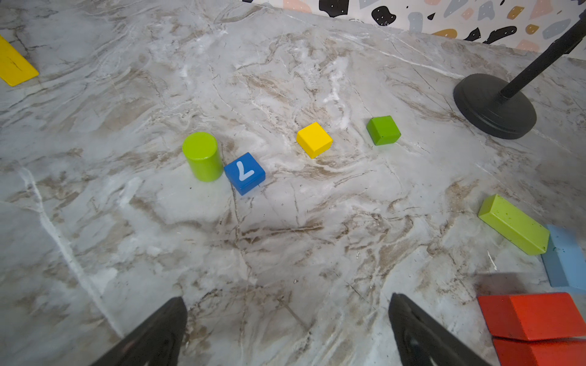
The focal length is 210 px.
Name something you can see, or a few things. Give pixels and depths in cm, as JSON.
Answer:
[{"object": "lime cylinder", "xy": [203, 154], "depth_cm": 18.0}, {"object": "yellow cube", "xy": [313, 139], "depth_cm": 23.2}, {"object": "green cube", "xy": [384, 130], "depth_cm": 25.1}, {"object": "blue numbered cube", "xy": [244, 174], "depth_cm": 20.2}]

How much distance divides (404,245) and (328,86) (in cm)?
21.8

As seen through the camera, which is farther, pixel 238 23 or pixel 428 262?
pixel 238 23

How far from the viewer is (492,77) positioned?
324 millimetres

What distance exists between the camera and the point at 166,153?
0.218 metres

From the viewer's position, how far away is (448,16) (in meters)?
0.401

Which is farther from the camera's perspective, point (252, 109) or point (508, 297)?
point (252, 109)

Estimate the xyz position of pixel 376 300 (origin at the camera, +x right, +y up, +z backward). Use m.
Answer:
(0.077, -0.090, -0.183)

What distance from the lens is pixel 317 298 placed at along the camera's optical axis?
0.178 metres

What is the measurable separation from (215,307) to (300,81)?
27.5 centimetres

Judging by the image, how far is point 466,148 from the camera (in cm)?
27.8

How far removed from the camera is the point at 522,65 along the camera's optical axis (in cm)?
38.7

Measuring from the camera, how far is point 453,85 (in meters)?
0.333

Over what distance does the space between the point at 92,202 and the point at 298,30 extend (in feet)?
1.179

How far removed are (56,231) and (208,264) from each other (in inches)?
5.15

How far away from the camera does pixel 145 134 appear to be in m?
0.225

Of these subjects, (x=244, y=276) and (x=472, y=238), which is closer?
(x=244, y=276)

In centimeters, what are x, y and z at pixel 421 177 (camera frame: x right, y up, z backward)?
(15.8, 1.7, -24.7)
